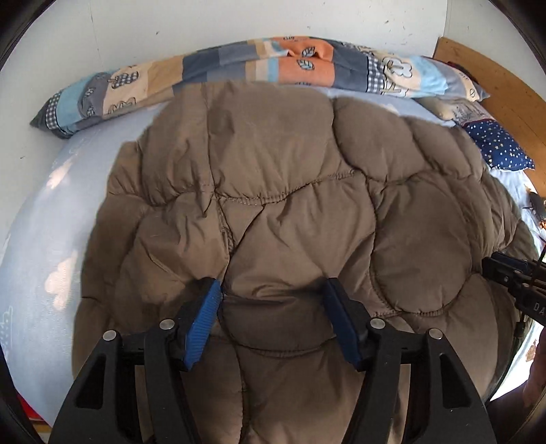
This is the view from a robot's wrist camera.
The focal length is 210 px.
Which is nearer in depth, point (x=154, y=79) or point (x=265, y=189)? -> Point (x=265, y=189).
Which is nearer in depth, point (x=284, y=348) or point (x=347, y=155)? -> Point (x=284, y=348).
Which is nearer in depth, point (x=168, y=226) or point (x=285, y=375)? -> Point (x=285, y=375).
How far does the camera sit from point (x=326, y=400)? -> 6.6 cm.
